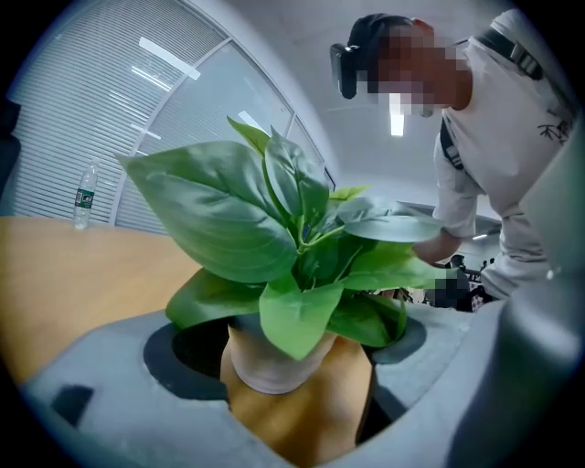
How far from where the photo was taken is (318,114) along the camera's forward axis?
206.3 centimetres

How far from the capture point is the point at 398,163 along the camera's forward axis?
2.00 metres

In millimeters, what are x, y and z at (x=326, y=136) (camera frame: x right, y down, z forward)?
(664, -1921, 2457)

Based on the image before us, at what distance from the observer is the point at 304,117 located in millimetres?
1731

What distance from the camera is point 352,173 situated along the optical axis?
10.061 ft

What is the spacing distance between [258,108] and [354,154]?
7.767ft

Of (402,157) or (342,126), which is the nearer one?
(402,157)

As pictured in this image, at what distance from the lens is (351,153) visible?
268.6 cm

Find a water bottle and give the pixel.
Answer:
(83, 196)

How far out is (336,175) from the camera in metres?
3.22

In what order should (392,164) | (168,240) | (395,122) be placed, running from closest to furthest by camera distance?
(168,240), (395,122), (392,164)

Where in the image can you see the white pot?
[275, 361]

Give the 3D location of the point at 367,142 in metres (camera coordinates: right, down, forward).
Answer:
(1.395, -1.682, 2.169)

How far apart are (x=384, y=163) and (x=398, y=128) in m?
0.78

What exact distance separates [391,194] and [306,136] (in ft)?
6.24

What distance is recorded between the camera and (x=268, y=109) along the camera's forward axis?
1143 millimetres

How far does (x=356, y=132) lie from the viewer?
2.13 meters

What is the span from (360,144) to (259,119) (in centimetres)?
218.8

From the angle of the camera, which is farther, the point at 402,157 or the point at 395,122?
the point at 402,157
